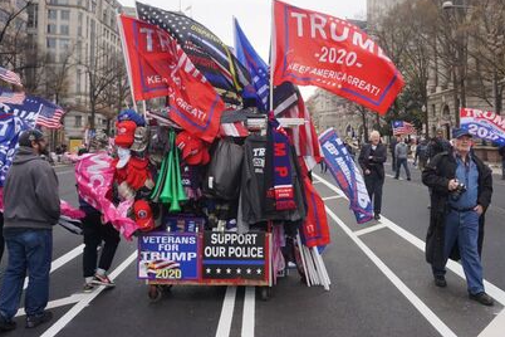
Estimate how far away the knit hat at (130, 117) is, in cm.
518.8
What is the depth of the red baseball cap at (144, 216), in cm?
504.7
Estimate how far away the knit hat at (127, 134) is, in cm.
507.0
